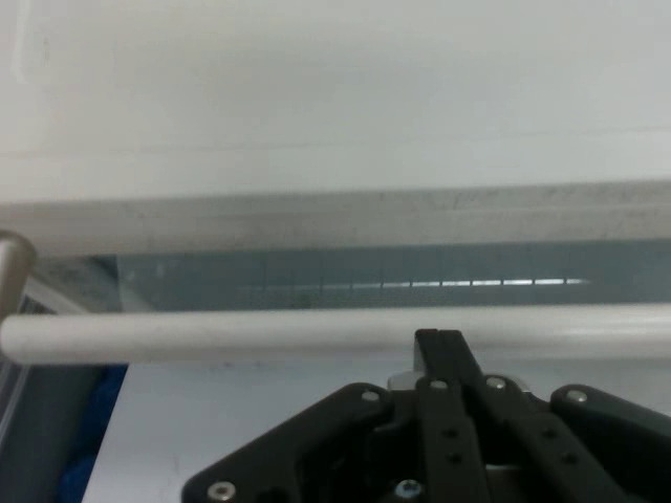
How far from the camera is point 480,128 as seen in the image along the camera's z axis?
0.792ft

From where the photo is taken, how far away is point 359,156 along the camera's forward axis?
0.792 feet

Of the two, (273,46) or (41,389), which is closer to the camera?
(273,46)

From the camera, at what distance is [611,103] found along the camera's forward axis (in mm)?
241

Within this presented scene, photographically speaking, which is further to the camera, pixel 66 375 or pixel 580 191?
pixel 66 375

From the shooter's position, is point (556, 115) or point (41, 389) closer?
point (556, 115)

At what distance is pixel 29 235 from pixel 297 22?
142mm

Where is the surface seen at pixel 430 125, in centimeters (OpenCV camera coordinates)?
(3.6, -4.8, 24.4)

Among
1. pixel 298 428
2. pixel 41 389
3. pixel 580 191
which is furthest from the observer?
pixel 41 389

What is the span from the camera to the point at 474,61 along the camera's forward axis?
252mm

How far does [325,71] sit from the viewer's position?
0.256m

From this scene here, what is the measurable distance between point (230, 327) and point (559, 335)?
0.120m

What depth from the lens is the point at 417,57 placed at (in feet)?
0.837

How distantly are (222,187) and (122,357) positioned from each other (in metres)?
0.076

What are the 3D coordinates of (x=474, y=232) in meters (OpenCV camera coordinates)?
(0.057, -0.008, 0.261)

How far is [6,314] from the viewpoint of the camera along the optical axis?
256 millimetres

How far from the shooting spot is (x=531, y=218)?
0.822 ft

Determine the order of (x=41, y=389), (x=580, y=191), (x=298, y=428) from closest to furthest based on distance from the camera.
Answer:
(x=298, y=428)
(x=580, y=191)
(x=41, y=389)

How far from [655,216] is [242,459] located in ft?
0.669

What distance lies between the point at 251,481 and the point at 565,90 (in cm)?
20.0

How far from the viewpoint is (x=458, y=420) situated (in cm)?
11.8

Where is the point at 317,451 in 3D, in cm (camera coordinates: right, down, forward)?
(-0.3, 3.6, 11.6)

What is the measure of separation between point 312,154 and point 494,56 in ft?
0.270
